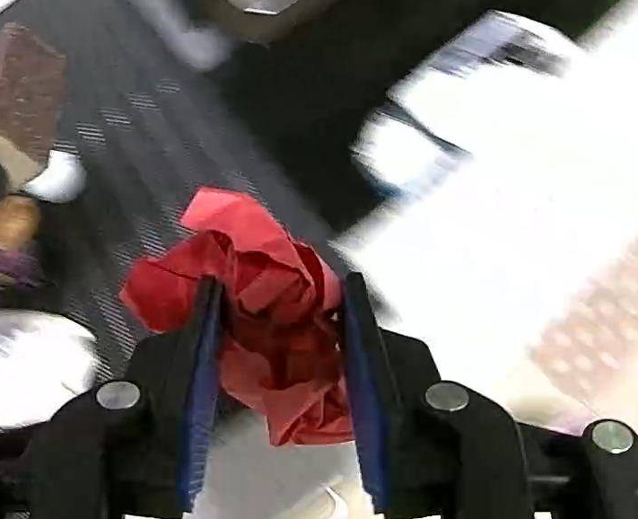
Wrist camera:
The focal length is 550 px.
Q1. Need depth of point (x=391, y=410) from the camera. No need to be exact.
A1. 8 centimetres

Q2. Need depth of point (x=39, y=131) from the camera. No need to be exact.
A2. 14 centimetres

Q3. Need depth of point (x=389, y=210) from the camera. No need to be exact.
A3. 28 centimetres

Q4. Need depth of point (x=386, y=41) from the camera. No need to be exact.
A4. 32 centimetres

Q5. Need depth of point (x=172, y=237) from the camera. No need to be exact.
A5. 30 centimetres

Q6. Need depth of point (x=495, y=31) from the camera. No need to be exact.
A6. 31 centimetres

